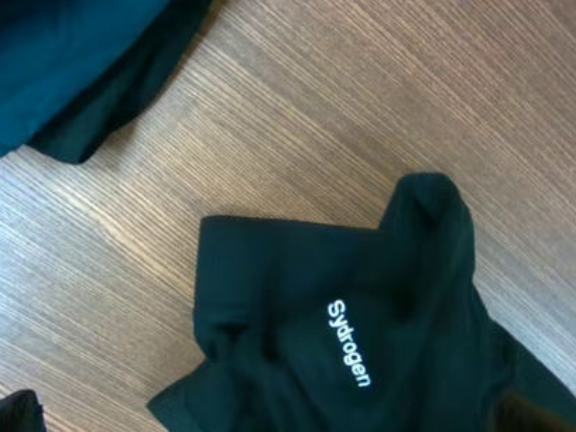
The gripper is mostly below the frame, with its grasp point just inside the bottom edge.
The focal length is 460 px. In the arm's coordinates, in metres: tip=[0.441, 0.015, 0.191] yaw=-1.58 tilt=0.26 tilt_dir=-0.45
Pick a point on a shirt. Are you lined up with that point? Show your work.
Shirt: at (339, 349)
Where the gripper would land: (232, 235)
Error right in the picture ≈ 0.067 m
Error up in the picture ≈ -0.070 m
Picture right, in the arm's axes = (cos(yaw), sin(yaw)) = (cos(-1.58), sin(-1.58)) = (-0.009, -1.000)
Picture up, in the arm's axes = (-sin(yaw), cos(yaw)) = (1.000, -0.009)
Move = error right × picture right + error up × picture up = 0.067 × (-0.009, -1.000) + (-0.070) × (1.000, -0.009) = (-0.071, -0.066) m
Target = tip + move = (0.441, 0.015) + (-0.071, -0.066) = (0.370, -0.051) m
Length of the move = √((-0.071)² + (-0.066)²) = 0.097 m
Lined up (within 0.02 m)? 0.097 ≥ 0.02, so no
